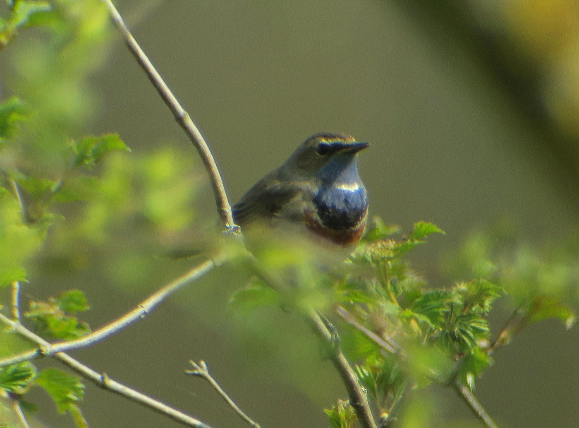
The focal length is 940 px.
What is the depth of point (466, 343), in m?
0.308
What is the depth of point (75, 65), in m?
0.242
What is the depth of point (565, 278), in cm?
25.4
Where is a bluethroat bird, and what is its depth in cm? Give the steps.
Location: (311, 195)
Edge pixels: (238, 224), (359, 176)
Apparent size = √((359 - 238)² + (224 - 176)²) = 130 px
Actual size ≈ 7.0 cm
Depth = focal length × actual size / apparent size = 940 × 7.0 / 130 = 50.6 cm
